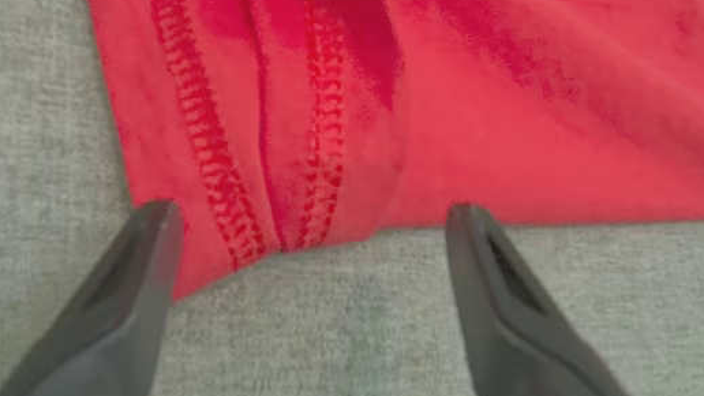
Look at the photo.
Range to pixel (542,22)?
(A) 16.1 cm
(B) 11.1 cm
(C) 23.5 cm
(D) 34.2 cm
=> A
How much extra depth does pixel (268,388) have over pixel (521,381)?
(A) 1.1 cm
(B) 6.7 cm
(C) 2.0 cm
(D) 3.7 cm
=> D
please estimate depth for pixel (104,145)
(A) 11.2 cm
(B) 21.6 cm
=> A
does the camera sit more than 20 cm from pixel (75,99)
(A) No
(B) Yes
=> A
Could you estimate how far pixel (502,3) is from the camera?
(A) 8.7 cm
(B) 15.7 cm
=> B
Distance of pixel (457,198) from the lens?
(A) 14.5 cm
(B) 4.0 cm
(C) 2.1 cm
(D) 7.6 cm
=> A
